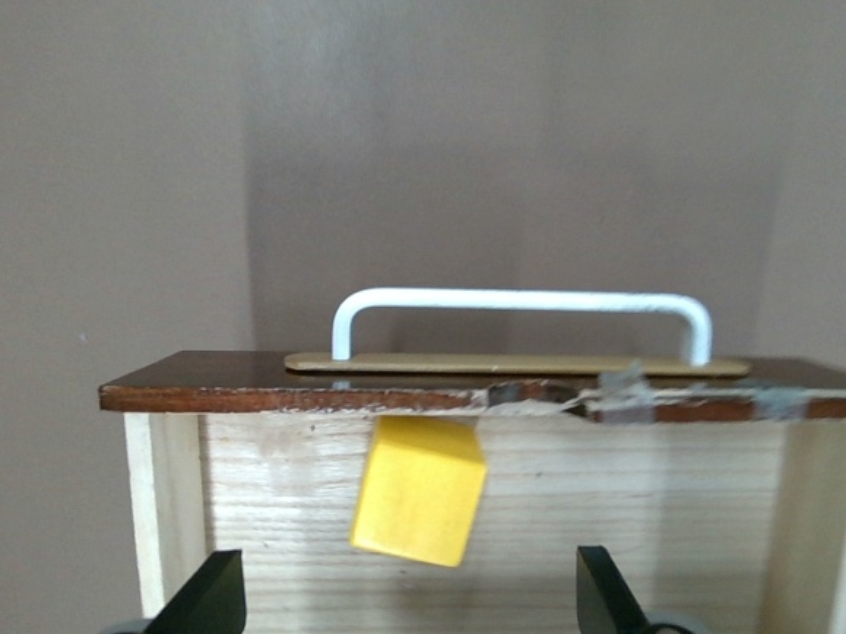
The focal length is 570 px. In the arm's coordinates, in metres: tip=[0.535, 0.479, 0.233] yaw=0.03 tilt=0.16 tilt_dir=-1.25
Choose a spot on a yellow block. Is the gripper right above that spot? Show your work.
Yellow block: at (425, 466)
Going straight down, the gripper lands at: (411, 453)
Offset right in the image ≈ 0.006 m
Offset up in the image ≈ -0.006 m
Image right, in the arm's axes = (cos(yaw), sin(yaw)) = (cos(0.03), sin(0.03)) = (1.000, 0.030)
Image up, in the arm's axes = (-sin(yaw), cos(yaw)) = (-0.030, 1.000)
Move = offset right × image right + offset up × image up = 0.006 × (1.000, 0.030) + (-0.006) × (-0.030, 1.000) = (0.006, -0.006) m
Goal = tip + move = (0.535, 0.479) + (0.006, -0.006) = (0.541, 0.473) m
Length of the move = √(0.006² + (-0.006)²) = 0.008 m
Lined up (within 0.02 m)? 0.008 < 0.02, so yes
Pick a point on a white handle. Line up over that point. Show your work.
White handle: at (436, 298)
Going straight down, the gripper lands at: (411, 453)
Offset right in the image ≈ 0.012 m
Offset up in the image ≈ 0.059 m
Image right, in the arm's axes = (cos(yaw), sin(yaw)) = (cos(0.03), sin(0.03)) = (1.000, 0.030)
Image up, in the arm's axes = (-sin(yaw), cos(yaw)) = (-0.030, 1.000)
Move = offset right × image right + offset up × image up = 0.012 × (1.000, 0.030) + 0.059 × (-0.030, 1.000) = (0.010, 0.059) m
Goal = tip + move = (0.535, 0.479) + (0.010, 0.059) = (0.545, 0.538) m
Length of the move = √(0.010² + 0.059²) = 0.060 m
Lined up before moving (within 0.02 m)? 0.060 ≥ 0.02, so no
